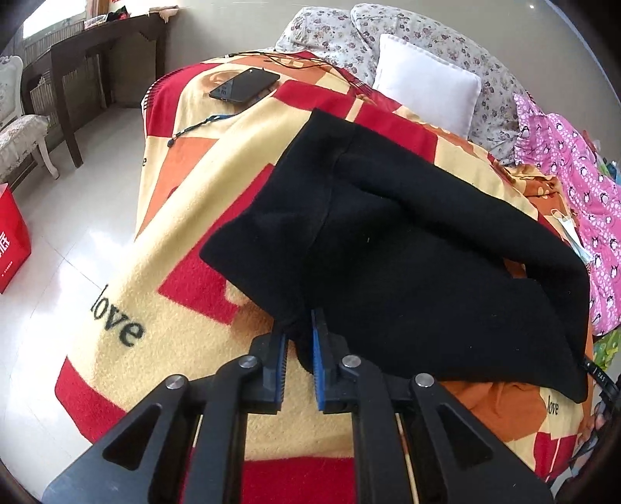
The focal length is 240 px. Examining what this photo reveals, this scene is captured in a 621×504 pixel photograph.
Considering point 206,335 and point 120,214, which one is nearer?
point 206,335

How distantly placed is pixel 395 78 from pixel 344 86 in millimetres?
194

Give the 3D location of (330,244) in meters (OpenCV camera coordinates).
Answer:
(0.021, -0.007, 0.161)

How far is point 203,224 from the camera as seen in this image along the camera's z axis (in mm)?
173

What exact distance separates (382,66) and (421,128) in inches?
22.40

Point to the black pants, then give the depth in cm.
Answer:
[408, 252], 17.9 cm

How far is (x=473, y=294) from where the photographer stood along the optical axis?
16.4cm

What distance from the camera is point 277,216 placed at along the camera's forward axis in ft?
0.515

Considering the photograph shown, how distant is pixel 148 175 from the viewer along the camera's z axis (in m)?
0.394

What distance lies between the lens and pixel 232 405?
0.057 meters

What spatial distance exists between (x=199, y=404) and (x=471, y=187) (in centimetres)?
28.0

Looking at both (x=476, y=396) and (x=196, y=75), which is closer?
(x=476, y=396)

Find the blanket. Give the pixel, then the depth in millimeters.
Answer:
(186,217), 169 millimeters

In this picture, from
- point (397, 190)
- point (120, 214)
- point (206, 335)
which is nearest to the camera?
point (206, 335)

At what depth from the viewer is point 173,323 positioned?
0.426ft

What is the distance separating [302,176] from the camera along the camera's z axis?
0.186 metres

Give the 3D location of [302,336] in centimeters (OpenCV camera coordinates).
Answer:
(0.2, 4.5, 12.5)

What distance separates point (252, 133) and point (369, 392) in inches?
10.07

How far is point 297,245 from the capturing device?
0.503 ft
